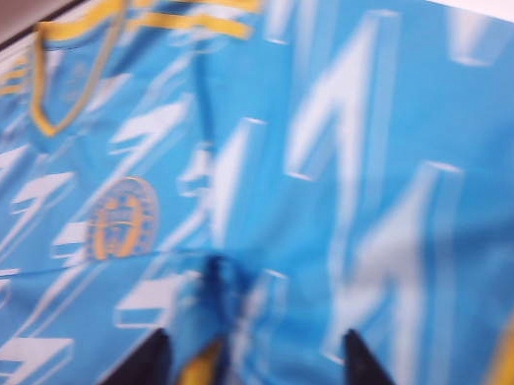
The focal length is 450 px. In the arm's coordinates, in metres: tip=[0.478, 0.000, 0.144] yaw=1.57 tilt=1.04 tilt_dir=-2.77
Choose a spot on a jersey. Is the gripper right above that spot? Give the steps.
Jersey: pixel (374, 134)
Going straight down, the gripper lands at: (423, 353)
Gap right in the image ~ -0.013 m
Gap up in the image ~ 0.099 m
Image right, in the arm's axes = (cos(yaw), sin(yaw)) = (cos(1.57), sin(1.57)) = (0.001, 1.000)
Image up, in the arm's axes = (-sin(yaw), cos(yaw)) = (-1.000, 0.001)
Move = gap right * image right + gap up * image up = -0.013 * (0.001, 1.000) + 0.099 * (-1.000, 0.001) = (-0.099, -0.013) m
New position = tip + move = (0.478, 0.000) + (-0.099, -0.013) = (0.379, -0.013) m
Length of the move = sqrt((-0.099)**2 + (-0.013)**2) = 0.100 m
Lined up (within 0.02 m)? 0.100 >= 0.02, so no
